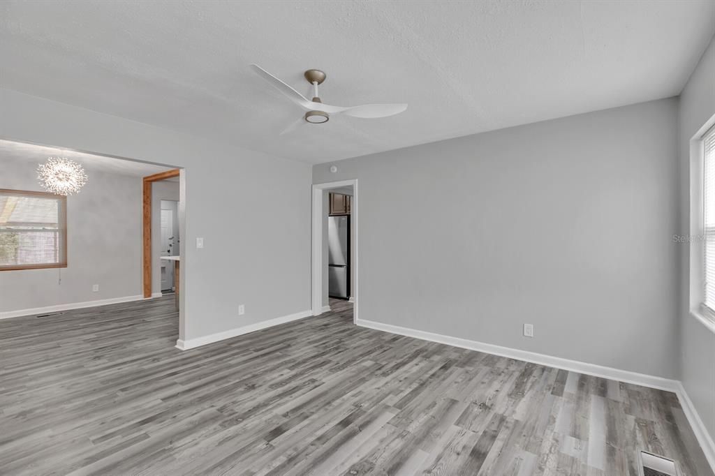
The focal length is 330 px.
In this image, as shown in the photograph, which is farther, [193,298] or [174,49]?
[193,298]

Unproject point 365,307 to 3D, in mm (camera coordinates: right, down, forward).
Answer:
(114, 990, 4730)

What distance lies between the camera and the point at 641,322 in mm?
2863

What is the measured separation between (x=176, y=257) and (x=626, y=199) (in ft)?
19.4

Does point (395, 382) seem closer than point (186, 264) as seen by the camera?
Yes

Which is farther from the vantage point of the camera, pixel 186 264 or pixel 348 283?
pixel 348 283

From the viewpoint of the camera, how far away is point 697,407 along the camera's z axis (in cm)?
218

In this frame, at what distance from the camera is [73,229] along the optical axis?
587 cm

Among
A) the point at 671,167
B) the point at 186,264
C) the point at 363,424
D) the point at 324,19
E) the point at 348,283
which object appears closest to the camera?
the point at 324,19

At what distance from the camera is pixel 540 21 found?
1.80 meters

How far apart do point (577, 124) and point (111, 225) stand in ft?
24.6

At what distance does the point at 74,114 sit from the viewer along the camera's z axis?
2.93 metres

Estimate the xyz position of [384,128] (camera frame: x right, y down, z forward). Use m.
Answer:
(0.28, -1.16, 3.50)

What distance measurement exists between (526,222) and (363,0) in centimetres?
268

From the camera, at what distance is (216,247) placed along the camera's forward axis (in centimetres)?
405

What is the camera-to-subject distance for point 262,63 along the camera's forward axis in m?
2.18

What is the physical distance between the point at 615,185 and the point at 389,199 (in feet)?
7.91

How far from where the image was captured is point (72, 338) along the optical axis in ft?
13.6

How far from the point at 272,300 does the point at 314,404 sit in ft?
7.83

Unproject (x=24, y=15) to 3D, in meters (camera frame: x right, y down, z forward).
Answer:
(-1.73, -1.16, 1.73)

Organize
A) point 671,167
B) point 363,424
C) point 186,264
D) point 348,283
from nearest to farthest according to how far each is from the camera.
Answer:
point 363,424 < point 671,167 < point 186,264 < point 348,283

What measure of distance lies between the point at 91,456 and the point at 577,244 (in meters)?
4.02

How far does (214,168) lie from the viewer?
402cm
